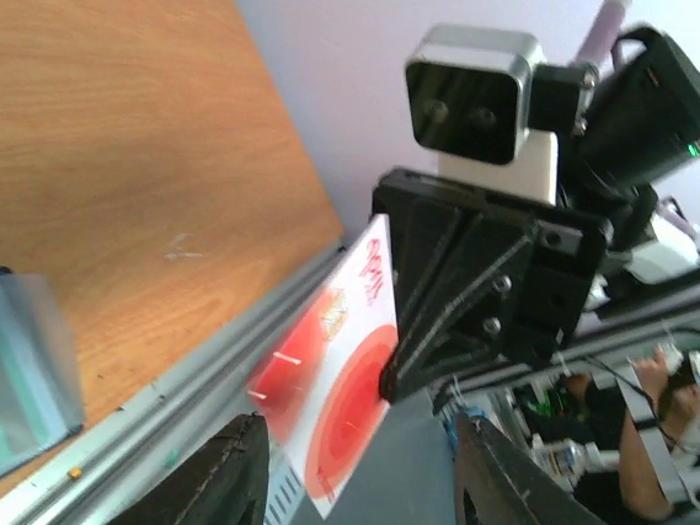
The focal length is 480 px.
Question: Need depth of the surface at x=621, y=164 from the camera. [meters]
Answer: About 0.227 meters.

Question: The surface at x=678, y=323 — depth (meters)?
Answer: 0.678 meters from the camera.

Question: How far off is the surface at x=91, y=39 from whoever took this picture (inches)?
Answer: Estimated at 16.0 inches.

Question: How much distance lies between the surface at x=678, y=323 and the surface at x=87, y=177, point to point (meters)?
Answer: Around 0.754 meters, point to point.

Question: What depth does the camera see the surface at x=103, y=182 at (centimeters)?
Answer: 36.1 centimeters.

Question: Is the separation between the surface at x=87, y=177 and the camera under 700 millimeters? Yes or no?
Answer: Yes

